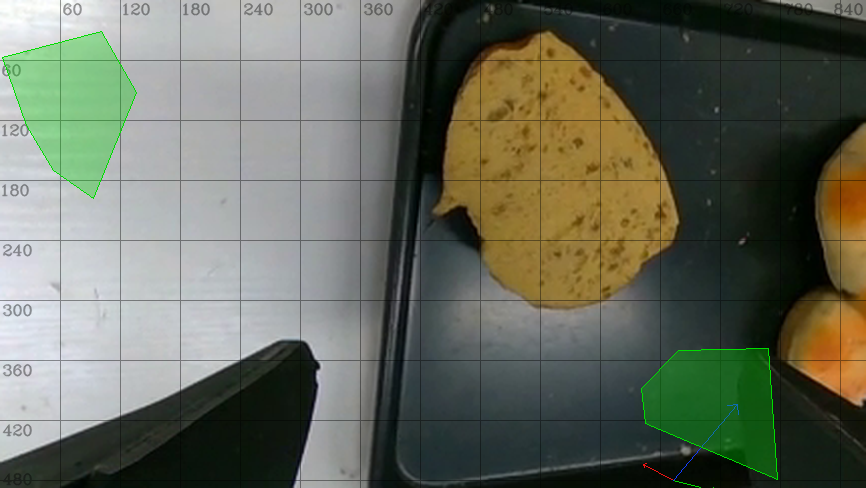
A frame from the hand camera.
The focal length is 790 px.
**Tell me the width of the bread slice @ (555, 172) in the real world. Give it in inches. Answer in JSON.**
{"estimate_in": 2.9}

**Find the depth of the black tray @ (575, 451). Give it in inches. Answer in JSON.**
{"estimate_in": 15.0}

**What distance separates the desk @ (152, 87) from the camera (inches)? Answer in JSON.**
{"estimate_in": 9.9}

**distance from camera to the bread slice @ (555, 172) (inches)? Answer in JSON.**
{"estimate_in": 11.7}

